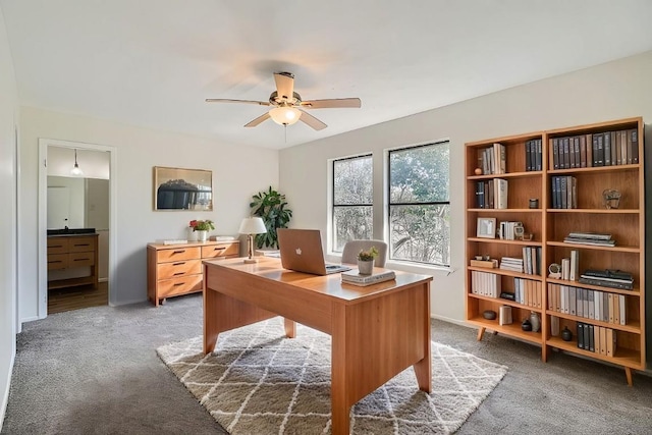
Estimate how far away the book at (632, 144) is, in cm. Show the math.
Opposite edges: (632, 128), (633, 164)
Physical size ~ 23.8 cm
Size in pixels = sqrt((633 - 632)**2 + (164 - 128)**2) = 36 px
Focal length ~ 330 px
Distance from the camera = focal length * physical size / size in pixels = 330 * 23.8 / 36 = 218.2 cm
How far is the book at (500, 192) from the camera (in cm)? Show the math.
Opposite edges: (500, 178), (500, 209)
Physical size ~ 27.1 cm
Size in pixels = 209 - 178 = 31 px
Distance from the camera = focal length * physical size / size in pixels = 330 * 27.1 / 31 = 288.5 cm
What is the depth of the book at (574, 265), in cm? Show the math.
Opposite edges: (574, 249), (574, 281)
Physical size ~ 23.8 cm
Size in pixels = 281 - 249 = 32 px
Distance from the camera = focal length * physical size / size in pixels = 330 * 23.8 / 32 = 245.4 cm
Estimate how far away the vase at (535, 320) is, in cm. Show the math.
Opposite edges: (533, 311), (537, 332)
Physical size ~ 17.7 cm
Size in pixels = sqrt((537 - 533)**2 + (332 - 311)**2) = 21 px
Distance from the camera = focal length * physical size / size in pixels = 330 * 17.7 / 21 = 278.1 cm
